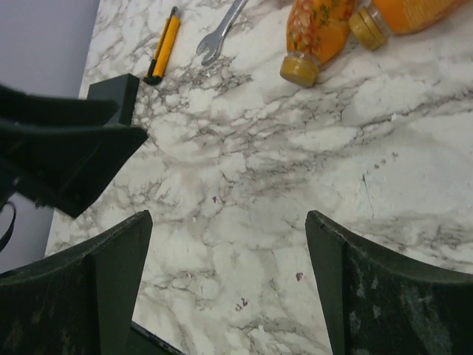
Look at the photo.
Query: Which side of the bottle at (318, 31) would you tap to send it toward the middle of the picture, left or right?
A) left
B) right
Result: B
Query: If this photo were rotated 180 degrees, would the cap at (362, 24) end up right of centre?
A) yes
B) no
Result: B
